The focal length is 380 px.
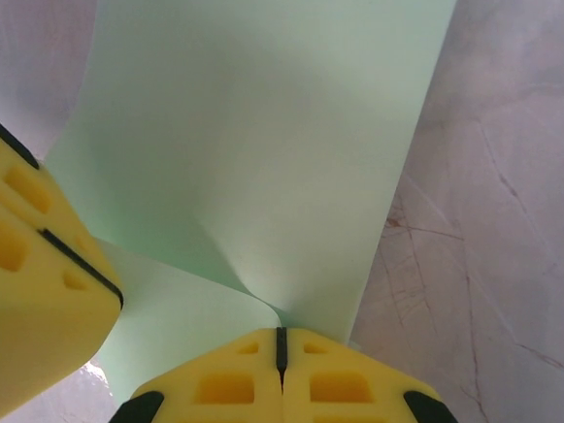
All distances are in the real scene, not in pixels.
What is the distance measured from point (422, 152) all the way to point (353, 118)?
0.65 inches

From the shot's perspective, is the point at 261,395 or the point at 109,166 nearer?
the point at 261,395

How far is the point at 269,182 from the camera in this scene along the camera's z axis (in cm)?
9.2

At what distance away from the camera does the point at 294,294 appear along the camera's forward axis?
0.306 feet

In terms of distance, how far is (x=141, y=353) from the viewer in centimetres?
10.9

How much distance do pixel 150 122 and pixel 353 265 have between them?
65mm

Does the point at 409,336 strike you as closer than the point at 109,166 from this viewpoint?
Yes

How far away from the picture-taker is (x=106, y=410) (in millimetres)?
118

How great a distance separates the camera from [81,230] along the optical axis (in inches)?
3.14

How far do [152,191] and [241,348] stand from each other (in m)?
0.050

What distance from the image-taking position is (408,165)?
8.2cm

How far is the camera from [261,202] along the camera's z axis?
3.68 inches

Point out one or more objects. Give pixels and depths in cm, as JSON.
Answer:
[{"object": "sheet", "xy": [252, 139], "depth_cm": 9.3}]

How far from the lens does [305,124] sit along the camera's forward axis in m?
0.088

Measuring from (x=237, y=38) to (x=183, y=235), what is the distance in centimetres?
5.2

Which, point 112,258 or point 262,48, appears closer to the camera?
point 262,48

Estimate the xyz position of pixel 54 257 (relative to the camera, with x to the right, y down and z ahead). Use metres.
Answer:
(-0.039, 0.008, 0.064)

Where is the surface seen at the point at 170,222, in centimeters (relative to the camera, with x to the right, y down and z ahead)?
(-3.0, 0.3, 10.3)
